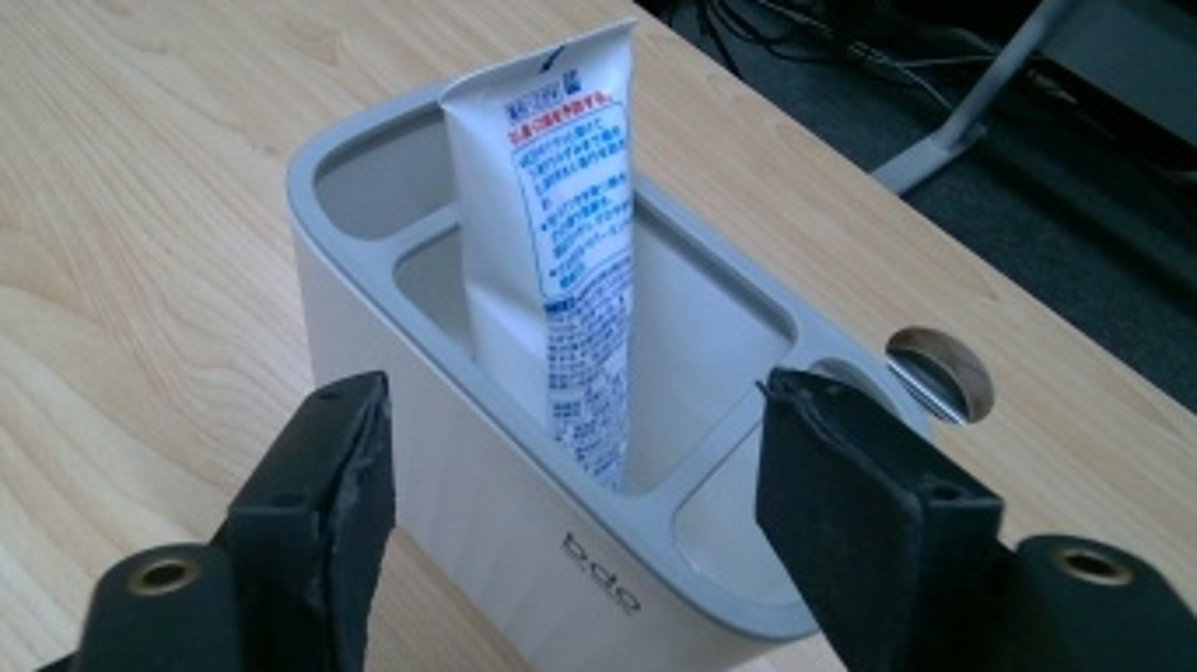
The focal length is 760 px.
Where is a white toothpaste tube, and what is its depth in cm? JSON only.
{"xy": [537, 110], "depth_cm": 16.2}
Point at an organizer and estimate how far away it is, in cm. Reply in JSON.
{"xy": [628, 582], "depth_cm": 14.6}
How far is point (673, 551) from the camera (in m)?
0.138
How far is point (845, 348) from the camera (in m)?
0.173
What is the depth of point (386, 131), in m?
0.187
